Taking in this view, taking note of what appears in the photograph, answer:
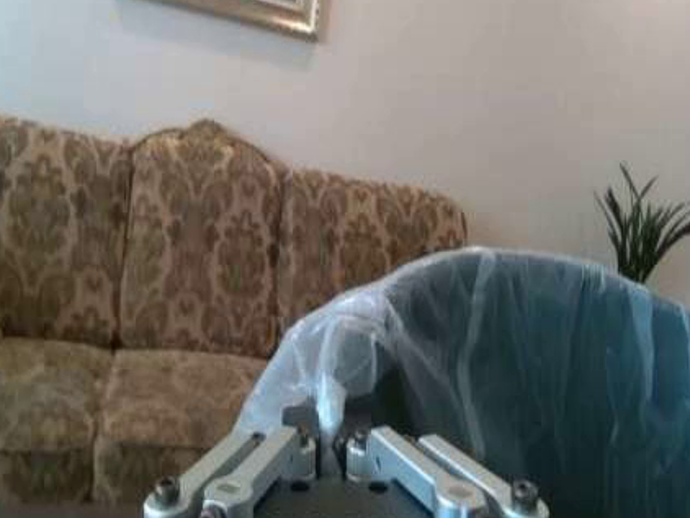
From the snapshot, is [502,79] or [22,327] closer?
[22,327]

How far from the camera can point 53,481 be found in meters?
1.101

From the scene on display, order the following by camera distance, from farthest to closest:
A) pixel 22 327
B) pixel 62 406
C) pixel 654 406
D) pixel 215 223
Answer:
pixel 215 223, pixel 22 327, pixel 62 406, pixel 654 406

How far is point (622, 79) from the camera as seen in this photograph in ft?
9.033

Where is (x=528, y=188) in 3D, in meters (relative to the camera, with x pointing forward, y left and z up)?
(2.607, -0.866, 0.254)

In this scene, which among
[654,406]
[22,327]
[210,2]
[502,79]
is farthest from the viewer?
[502,79]

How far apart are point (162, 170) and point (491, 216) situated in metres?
1.515

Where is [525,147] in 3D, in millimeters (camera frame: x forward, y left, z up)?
(2582, -844, 396)

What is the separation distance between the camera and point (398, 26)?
90.83 inches

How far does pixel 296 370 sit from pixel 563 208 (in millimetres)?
2650

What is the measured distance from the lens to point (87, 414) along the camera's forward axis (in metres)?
1.220

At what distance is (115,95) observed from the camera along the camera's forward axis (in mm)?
1935

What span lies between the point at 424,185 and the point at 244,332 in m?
1.017

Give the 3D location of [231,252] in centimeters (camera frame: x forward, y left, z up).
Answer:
(182.0, 39.7, 1.9)

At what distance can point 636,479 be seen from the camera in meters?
0.307

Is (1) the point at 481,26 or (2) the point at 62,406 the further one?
(1) the point at 481,26

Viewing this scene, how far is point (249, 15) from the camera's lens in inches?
81.60

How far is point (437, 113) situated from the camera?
240.5 centimetres

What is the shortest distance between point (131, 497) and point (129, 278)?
0.685m

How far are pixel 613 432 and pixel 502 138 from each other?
234.7cm

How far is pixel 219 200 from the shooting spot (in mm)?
1820

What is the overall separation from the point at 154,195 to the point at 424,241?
3.237 ft

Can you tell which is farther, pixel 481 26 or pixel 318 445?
pixel 481 26
